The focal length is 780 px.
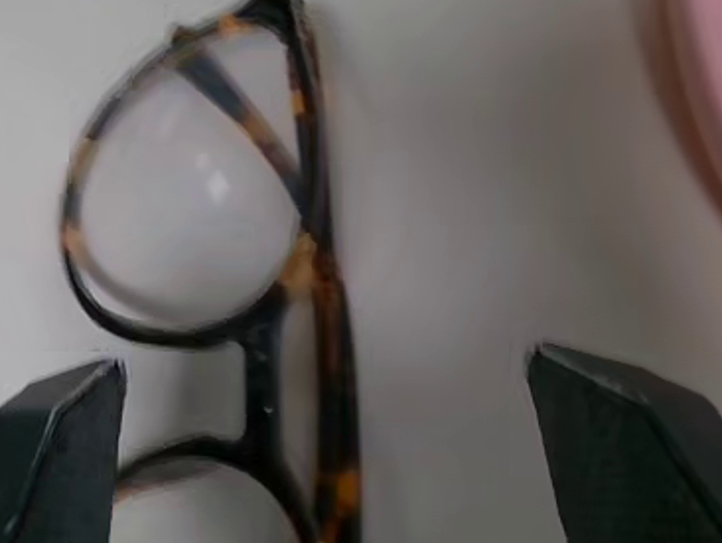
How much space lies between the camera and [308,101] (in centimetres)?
13.8

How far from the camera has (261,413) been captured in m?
0.12

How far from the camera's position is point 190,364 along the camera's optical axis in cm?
12.4

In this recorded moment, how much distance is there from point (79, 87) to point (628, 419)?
0.340 ft

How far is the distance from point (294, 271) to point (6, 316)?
0.159ft

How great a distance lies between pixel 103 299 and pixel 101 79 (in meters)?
0.04

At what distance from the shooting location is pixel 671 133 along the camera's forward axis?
14.3 cm

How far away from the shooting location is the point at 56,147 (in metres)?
0.13

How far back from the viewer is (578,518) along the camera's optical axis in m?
0.09

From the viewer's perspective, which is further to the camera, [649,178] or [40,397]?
[649,178]

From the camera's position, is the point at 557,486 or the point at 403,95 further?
the point at 403,95

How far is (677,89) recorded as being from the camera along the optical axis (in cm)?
14.6

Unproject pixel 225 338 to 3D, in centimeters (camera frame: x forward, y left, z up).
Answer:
(12.6, 2.2, -1.1)

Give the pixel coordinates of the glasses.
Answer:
(241, 441)

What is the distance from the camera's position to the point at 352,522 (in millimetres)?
121

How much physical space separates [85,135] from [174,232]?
2.4 cm

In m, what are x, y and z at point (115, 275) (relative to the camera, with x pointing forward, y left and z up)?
(0.127, 0.041, -0.001)
